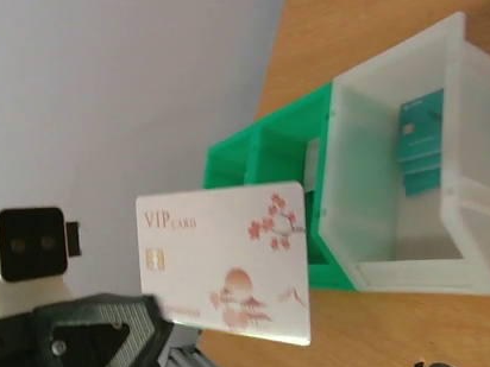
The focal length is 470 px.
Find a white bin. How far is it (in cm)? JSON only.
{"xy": [429, 238], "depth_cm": 37.5}
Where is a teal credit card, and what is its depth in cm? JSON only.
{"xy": [419, 140], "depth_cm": 38.7}
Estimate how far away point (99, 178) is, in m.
0.69
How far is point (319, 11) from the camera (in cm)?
59.7
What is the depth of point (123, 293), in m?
0.72
